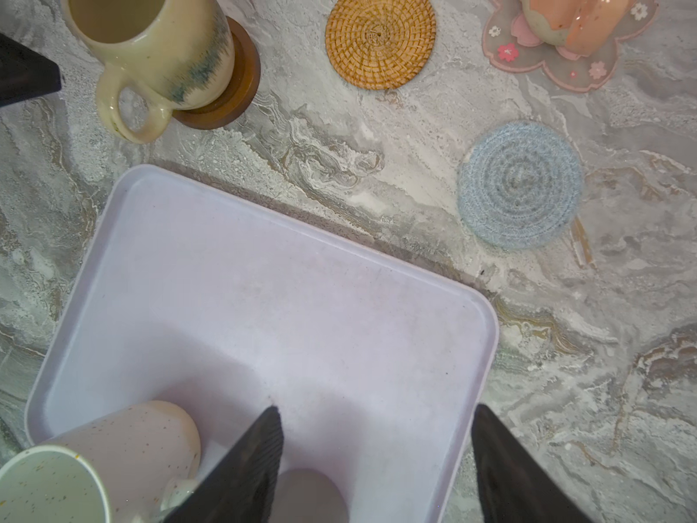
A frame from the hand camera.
### Which of these two is closer to the gripper's fingertips: the beige mug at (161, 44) or the tray at (231, 313)?
tray

### Which object is farther from the gripper's fingertips in 3D space, the wooden disc at (379, 33) or the blue disc at (521, 180)?
wooden disc

